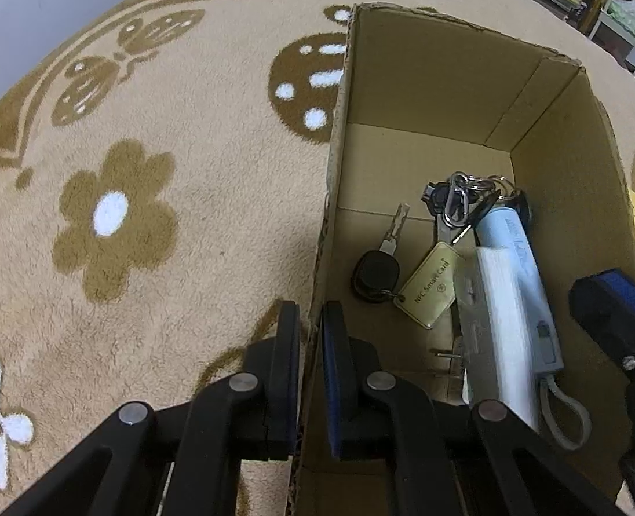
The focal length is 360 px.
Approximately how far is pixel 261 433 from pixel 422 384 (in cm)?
14.8

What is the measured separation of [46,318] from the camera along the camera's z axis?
20.5cm

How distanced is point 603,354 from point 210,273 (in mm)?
228

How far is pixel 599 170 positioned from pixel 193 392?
261 millimetres

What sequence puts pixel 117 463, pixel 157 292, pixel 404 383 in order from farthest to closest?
pixel 157 292, pixel 404 383, pixel 117 463

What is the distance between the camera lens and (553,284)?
18.6cm

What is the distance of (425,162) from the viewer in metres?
0.240

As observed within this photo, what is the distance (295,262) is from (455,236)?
10.4cm

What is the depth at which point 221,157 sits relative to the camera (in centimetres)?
24.3

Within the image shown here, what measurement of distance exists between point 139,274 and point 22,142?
22.6 cm

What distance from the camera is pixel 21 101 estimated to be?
283 mm

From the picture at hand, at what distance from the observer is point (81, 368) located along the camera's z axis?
0.196 m

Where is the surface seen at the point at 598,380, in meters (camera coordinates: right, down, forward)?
(0.138, 0.065, 0.129)

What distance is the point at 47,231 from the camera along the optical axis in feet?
0.741

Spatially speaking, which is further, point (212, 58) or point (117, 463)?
point (212, 58)

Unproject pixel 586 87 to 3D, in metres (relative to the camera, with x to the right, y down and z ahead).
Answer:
(0.153, -0.091, 0.142)

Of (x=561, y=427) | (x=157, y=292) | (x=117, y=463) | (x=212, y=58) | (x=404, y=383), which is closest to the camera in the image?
(x=117, y=463)

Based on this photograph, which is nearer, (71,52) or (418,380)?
(418,380)

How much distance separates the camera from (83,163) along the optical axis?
0.804 ft

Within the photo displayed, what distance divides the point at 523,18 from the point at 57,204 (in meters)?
0.537

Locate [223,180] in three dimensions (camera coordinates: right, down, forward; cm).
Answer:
(-6.5, -5.2, 23.7)

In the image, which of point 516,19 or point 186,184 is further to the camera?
point 516,19

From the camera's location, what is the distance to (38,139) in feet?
0.849
